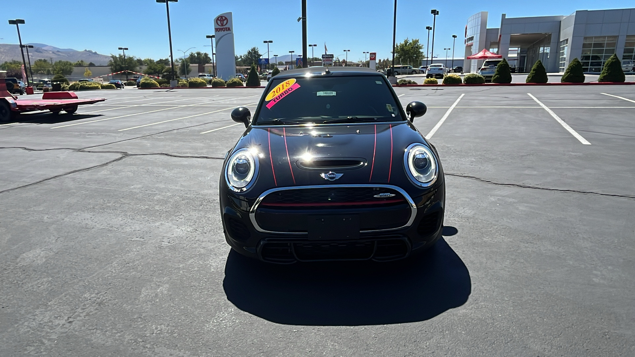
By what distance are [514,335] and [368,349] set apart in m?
0.88

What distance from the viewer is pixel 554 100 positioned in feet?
54.2

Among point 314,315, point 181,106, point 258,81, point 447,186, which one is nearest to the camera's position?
point 314,315

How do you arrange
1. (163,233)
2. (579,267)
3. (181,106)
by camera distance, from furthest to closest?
(181,106) → (163,233) → (579,267)

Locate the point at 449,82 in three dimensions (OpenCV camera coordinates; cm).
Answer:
(920, -666, 2934)

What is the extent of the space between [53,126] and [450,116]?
1195 cm

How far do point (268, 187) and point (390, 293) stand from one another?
3.78ft

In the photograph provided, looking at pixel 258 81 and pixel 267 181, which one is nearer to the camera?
pixel 267 181

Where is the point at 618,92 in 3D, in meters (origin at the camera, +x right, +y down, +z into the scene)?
(14.12, -4.05, 19.80)

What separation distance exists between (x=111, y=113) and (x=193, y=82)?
2498 cm

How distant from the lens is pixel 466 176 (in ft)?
20.1

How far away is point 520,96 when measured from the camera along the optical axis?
62.3 ft

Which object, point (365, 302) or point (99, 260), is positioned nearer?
point (365, 302)

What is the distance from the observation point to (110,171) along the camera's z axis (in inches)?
267

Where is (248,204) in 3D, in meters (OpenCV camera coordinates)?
(-0.49, 0.18, 3.00)

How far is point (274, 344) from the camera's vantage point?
2479mm

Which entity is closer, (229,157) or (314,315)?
(314,315)

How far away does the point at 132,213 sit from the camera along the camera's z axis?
15.8 feet

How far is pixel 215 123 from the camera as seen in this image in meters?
12.4

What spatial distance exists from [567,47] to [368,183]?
4946cm

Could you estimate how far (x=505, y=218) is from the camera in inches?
174

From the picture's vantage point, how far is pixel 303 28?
14.9 m

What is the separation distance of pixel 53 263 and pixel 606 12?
51.8 m
